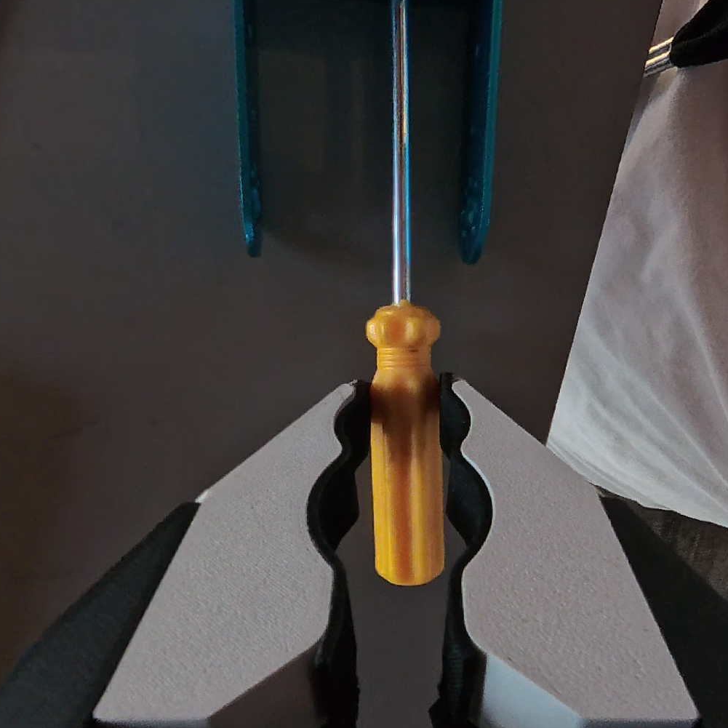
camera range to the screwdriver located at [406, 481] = 13.9cm
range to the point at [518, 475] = 9.7cm
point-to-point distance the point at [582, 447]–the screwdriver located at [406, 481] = 23.1cm
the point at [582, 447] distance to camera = 33.5cm
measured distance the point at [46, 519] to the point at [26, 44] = 11.5cm
